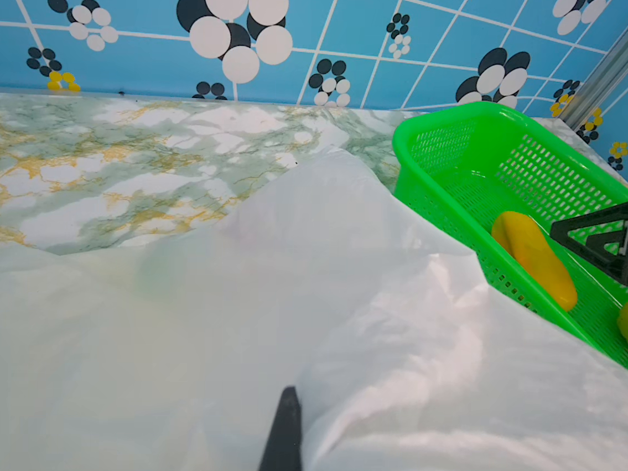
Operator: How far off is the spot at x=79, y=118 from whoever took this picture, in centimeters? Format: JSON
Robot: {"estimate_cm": 42.7}
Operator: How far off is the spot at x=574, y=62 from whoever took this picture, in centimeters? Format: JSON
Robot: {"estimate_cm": 70.9}
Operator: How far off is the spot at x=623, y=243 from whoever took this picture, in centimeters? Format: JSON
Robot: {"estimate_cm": 33.9}
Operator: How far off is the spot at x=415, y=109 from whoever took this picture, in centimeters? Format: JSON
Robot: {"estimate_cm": 68.3}
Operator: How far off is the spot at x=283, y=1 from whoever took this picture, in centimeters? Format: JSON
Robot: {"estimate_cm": 47.3}
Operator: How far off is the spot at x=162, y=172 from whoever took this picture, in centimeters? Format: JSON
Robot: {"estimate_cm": 41.3}
